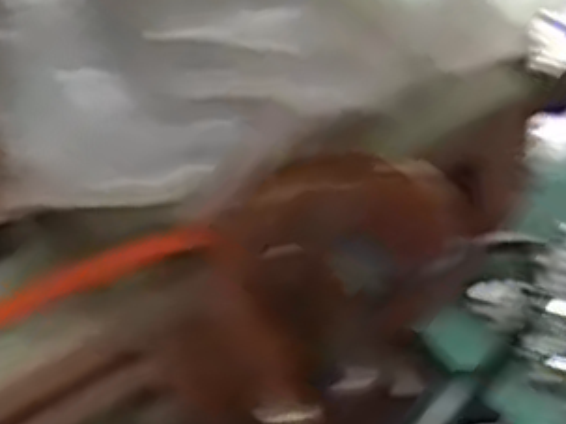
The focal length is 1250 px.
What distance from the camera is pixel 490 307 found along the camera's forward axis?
0.503 metres

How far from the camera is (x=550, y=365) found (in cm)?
48.3

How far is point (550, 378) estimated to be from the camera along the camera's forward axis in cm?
48.0

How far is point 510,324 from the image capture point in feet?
1.643

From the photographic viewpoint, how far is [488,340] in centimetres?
49.4

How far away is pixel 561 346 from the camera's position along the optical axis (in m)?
0.485

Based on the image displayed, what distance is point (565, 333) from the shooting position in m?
0.488

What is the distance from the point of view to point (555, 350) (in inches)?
19.11

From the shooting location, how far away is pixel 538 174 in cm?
56.5
